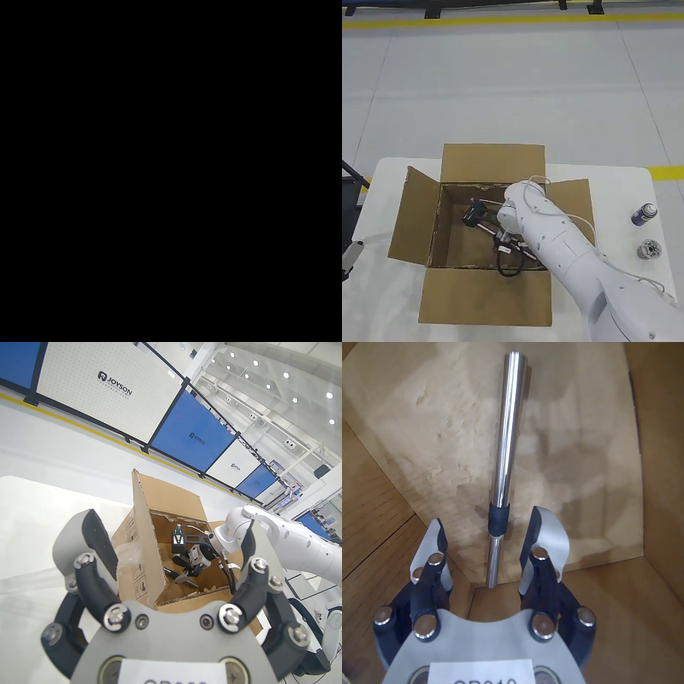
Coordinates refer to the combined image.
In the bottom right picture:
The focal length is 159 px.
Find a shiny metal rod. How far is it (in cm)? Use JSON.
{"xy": [504, 436], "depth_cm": 11.1}
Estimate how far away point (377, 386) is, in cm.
12.1
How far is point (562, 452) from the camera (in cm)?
12.5
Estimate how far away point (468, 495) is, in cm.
16.1
